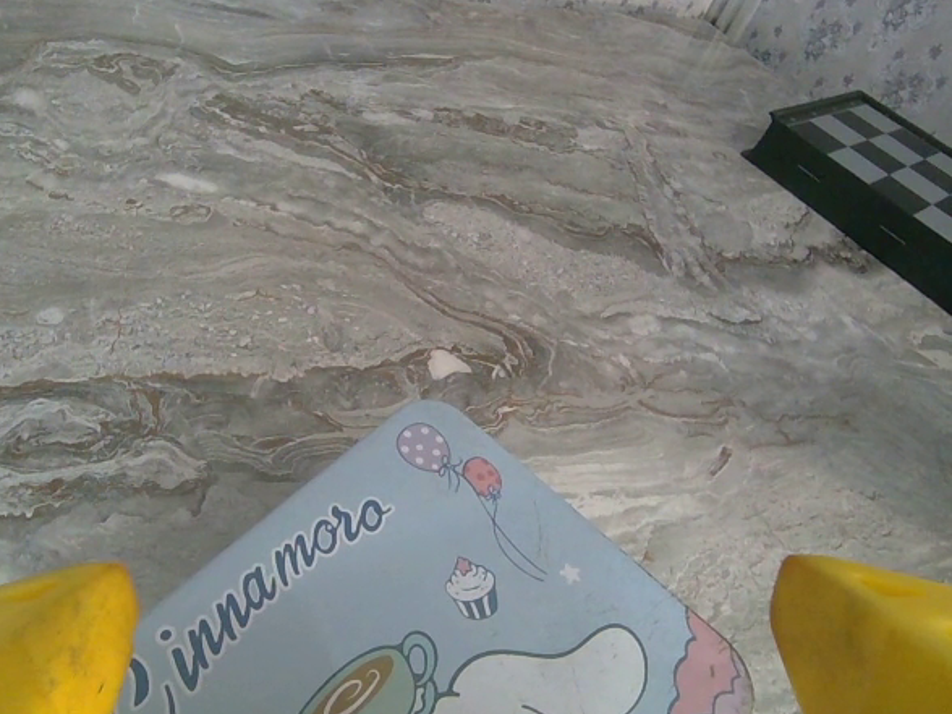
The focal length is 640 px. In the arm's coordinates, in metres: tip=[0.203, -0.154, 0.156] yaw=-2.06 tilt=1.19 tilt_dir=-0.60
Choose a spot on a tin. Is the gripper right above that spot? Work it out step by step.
Tin: at (450, 617)
Where the gripper would land: (370, 708)
Gap right in the picture: about 0.020 m
Gap up in the picture: about 0.023 m
Picture right, in the arm's axes = (cos(yaw), sin(yaw)) = (cos(-2.06), sin(-2.06)) = (-0.470, -0.883)
Picture up, in the arm's axes = (-sin(yaw), cos(yaw)) = (0.883, -0.470)
Move = gap right * picture right + gap up * picture up = 0.020 * (-0.470, -0.883) + 0.023 * (0.883, -0.470) = (0.011, -0.028) m
New position = tip + move = (0.203, -0.154) + (0.011, -0.028) = (0.214, -0.182) m
Length of the move = sqrt(0.011^2 + (-0.028)^2) = 0.030 m
Lined up (within 0.02 m)? 0.030 >= 0.02, so no
